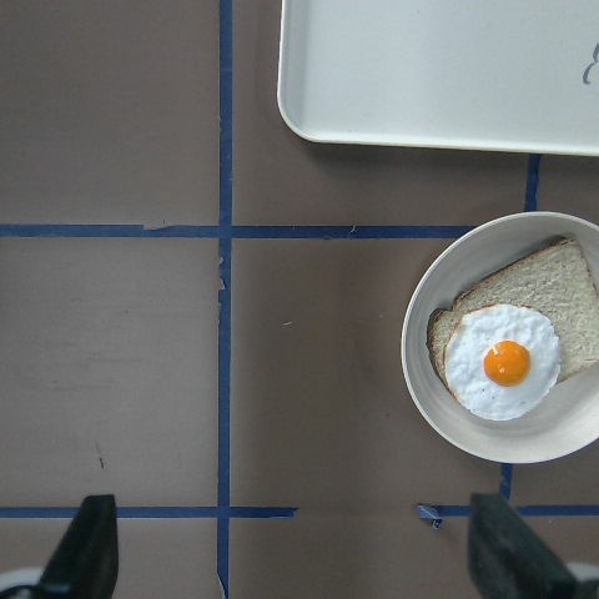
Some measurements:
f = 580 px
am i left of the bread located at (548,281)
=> yep
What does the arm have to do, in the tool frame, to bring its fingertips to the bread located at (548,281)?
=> right 22.1 centimetres, up 4.1 centimetres, forward 29.4 centimetres
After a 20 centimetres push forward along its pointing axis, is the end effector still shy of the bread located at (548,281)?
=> yep
